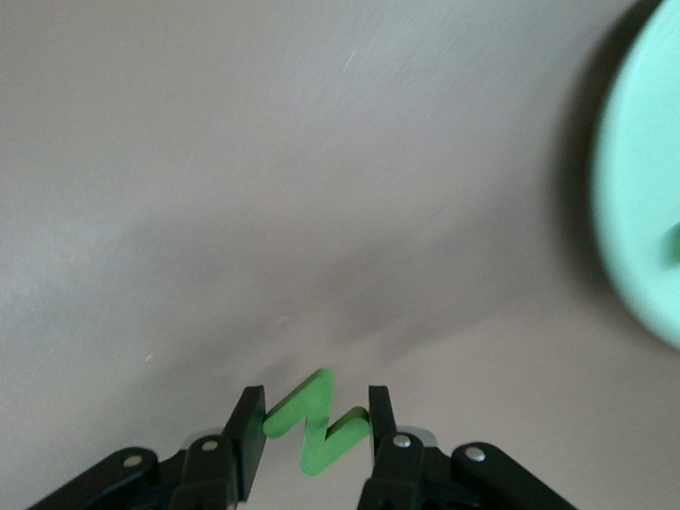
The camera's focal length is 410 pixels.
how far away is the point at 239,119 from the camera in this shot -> ~0.182 m.
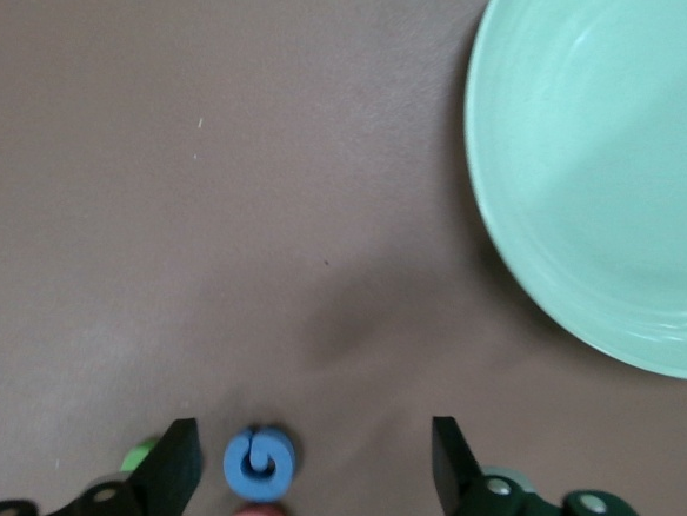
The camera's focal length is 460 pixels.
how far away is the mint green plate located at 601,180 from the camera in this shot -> ~0.188 m.
